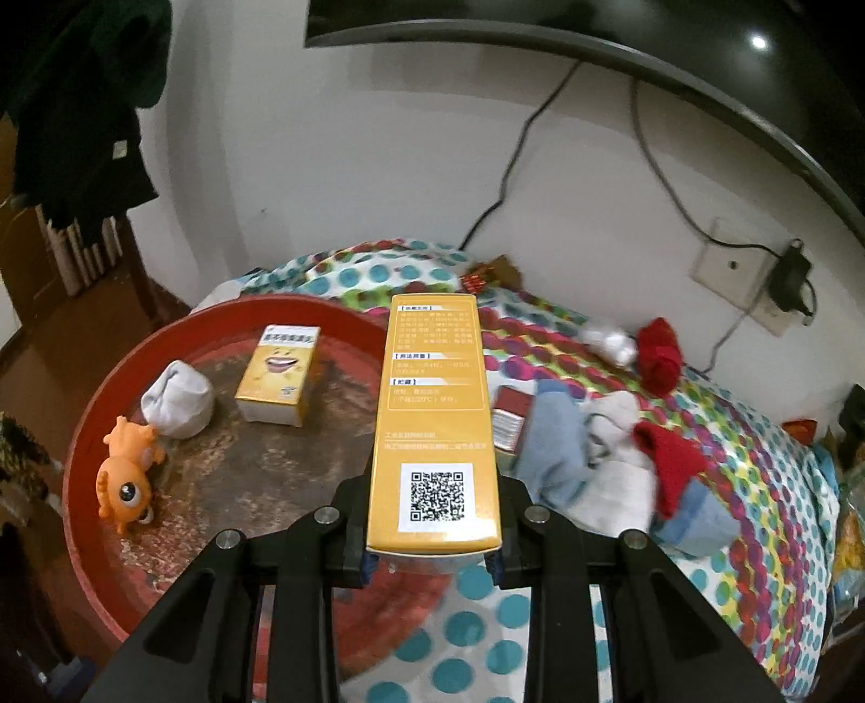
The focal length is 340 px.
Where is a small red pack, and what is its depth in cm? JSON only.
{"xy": [508, 416], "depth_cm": 24.6}
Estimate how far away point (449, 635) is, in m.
0.156
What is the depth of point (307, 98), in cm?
38.1
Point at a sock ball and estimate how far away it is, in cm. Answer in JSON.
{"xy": [179, 399], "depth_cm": 19.7}
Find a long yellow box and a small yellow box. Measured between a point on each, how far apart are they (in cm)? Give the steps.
Long yellow box: pixel (436, 422), depth ~ 8.5 cm
Small yellow box: pixel (278, 373), depth ~ 24.5 cm
Offset in the image plane ~ 12.1 cm
Depth offset = 24.5 - 8.5 = 16.0 cm
Straight-line distance = sqrt(offset in the image plane**2 + depth offset**2) = sqrt(12.1**2 + 16.0**2) = 20.1 cm
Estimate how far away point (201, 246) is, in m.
0.847
